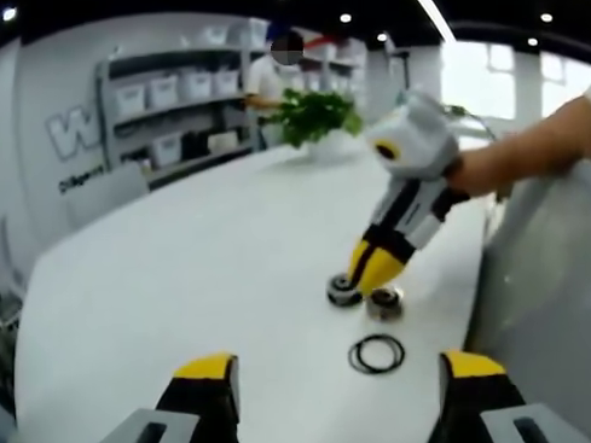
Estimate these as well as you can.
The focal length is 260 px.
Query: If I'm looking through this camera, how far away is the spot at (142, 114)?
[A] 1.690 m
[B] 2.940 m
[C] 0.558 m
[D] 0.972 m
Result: [A] 1.690 m
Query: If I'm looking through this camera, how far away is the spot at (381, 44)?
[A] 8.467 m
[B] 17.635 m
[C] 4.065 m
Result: [C] 4.065 m
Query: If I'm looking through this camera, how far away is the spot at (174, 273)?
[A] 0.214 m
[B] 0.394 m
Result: [B] 0.394 m
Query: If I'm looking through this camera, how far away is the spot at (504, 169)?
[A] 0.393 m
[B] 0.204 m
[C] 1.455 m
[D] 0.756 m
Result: [B] 0.204 m
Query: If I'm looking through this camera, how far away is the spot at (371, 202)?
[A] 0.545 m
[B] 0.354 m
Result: [A] 0.545 m
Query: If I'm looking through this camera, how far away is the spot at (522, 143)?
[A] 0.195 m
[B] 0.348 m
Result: [A] 0.195 m
